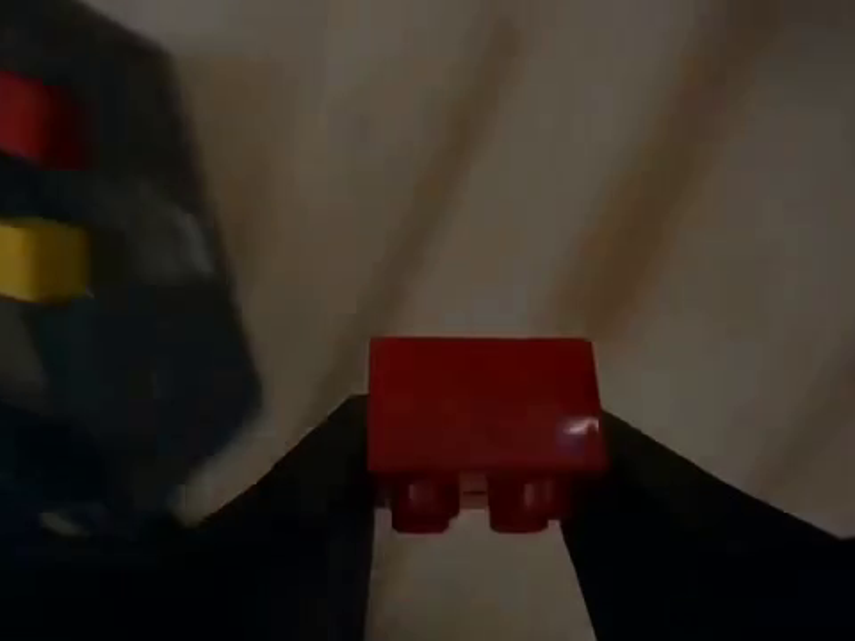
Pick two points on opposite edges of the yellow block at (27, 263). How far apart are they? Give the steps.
True span: about 3.4 cm
Opposite edges: (27, 218), (27, 301)
Span in pixels = 301 - 218 = 83 px
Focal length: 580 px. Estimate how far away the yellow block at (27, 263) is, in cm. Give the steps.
Depth = focal length * true span / span in pixels = 580 * 3.4 / 83 = 23.8 cm
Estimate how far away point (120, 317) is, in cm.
25.8
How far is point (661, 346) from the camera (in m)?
0.197
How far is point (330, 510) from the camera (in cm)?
6.4
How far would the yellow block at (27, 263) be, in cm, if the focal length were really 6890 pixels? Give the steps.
Depth = focal length * true span / span in pixels = 6890 * 3.4 / 83 = 282.2 cm
